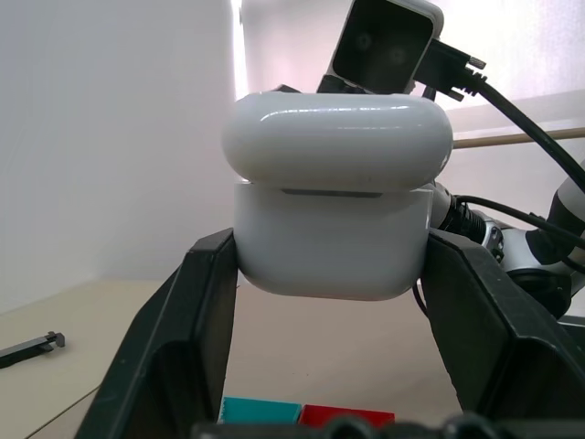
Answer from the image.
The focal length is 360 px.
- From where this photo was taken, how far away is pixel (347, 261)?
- 89mm
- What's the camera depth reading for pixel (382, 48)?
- 171mm
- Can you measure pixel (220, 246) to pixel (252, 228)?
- 10mm
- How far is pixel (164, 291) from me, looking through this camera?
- 68mm
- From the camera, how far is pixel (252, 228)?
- 91mm
